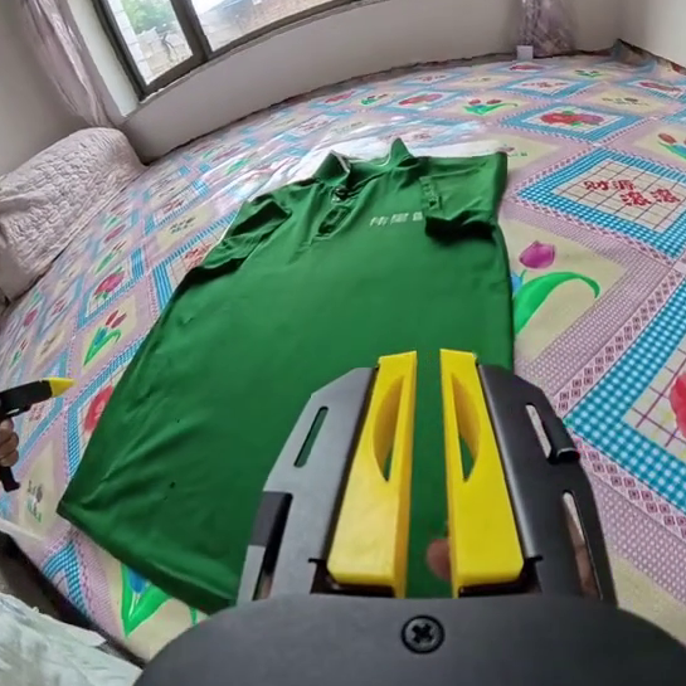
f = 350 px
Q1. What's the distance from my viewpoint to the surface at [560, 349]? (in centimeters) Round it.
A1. Roughly 30 centimeters from the viewpoint.

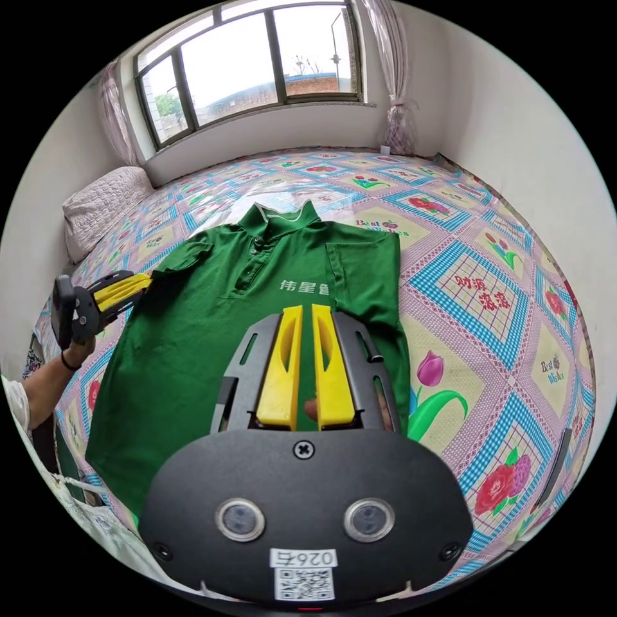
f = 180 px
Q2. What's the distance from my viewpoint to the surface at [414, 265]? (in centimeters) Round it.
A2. Roughly 33 centimeters from the viewpoint.

